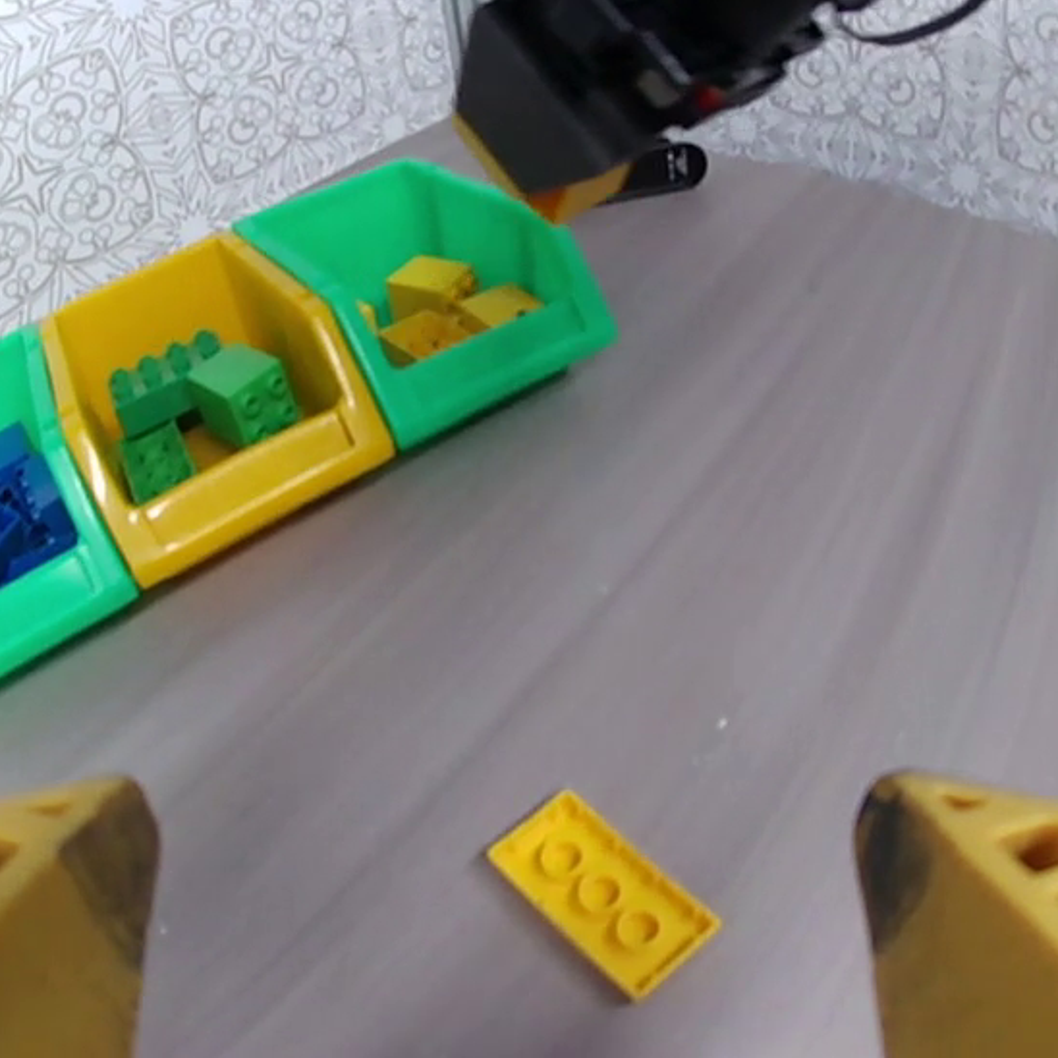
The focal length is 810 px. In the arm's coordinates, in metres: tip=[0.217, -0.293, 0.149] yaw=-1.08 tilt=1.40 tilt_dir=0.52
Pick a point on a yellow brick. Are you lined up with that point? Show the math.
Yellow brick: at (632, 921)
Spot straight below the gripper: (559, 1030)
Offset right in the picture ~ 0.021 m
Offset up in the picture ~ 0.029 m
Picture right, in the arm's axes = (cos(yaw), sin(yaw)) = (cos(-1.08), sin(-1.08)) = (0.471, -0.882)
Picture up, in the arm's axes = (-sin(yaw), cos(yaw)) = (0.882, 0.471)
Move = offset right * picture right + offset up * picture up = 0.021 * (0.471, -0.882) + 0.029 * (0.882, 0.471) = (0.035, -0.005) m
Target = tip + move = (0.217, -0.293) + (0.035, -0.005) = (0.252, -0.298) m
Length of the move = sqrt(0.035**2 + (-0.005)**2) = 0.035 m
Lined up (within 0.02 m)? 0.035 >= 0.02, so no
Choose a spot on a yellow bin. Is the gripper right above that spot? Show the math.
Yellow bin: at (219, 284)
Spot straight below the gripper: (559, 1030)
Offset right in the picture ~ -0.161 m
Offset up in the picture ~ 0.348 m
Picture right, in the arm's axes = (cos(yaw), sin(yaw)) = (cos(-1.08), sin(-1.08)) = (0.471, -0.882)
Picture up, in the arm's axes = (-sin(yaw), cos(yaw)) = (0.882, 0.471)
Move = offset right * picture right + offset up * picture up = -0.161 * (0.471, -0.882) + 0.348 * (0.882, 0.471) = (0.231, 0.306) m
Target = tip + move = (0.217, -0.293) + (0.231, 0.306) = (0.448, 0.013) m
Length of the move = sqrt(0.231**2 + 0.306**2) = 0.383 m
Lined up (within 0.02 m)? 0.383 >= 0.02, so no
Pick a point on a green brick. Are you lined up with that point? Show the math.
Green brick: at (246, 400)
Spot straight below the gripper: (559, 1030)
Offset right in the picture ~ -0.119 m
Offset up in the picture ~ 0.240 m
Picture right, in the arm's axes = (cos(yaw), sin(yaw)) = (cos(-1.08), sin(-1.08)) = (0.471, -0.882)
Picture up, in the arm's axes = (-sin(yaw), cos(yaw)) = (0.882, 0.471)
Move = offset right * picture right + offset up * picture up = -0.119 * (0.471, -0.882) + 0.240 * (0.882, 0.471) = (0.156, 0.218) m
Target = tip + move = (0.217, -0.293) + (0.156, 0.218) = (0.373, -0.075) m
Length of the move = sqrt(0.156**2 + 0.218**2) = 0.268 m
Lined up (within 0.02 m)? 0.268 >= 0.02, so no
